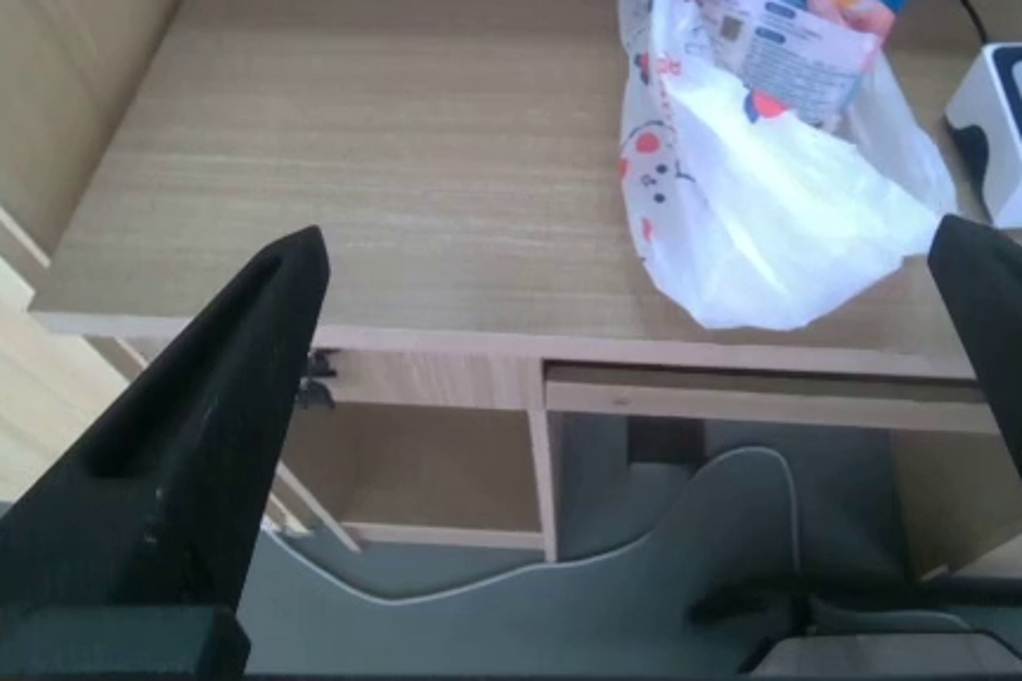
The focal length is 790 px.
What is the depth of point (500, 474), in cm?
99.2
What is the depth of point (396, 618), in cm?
101.2
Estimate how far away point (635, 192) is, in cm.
46.1
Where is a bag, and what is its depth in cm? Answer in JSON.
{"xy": [786, 183], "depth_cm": 37.1}
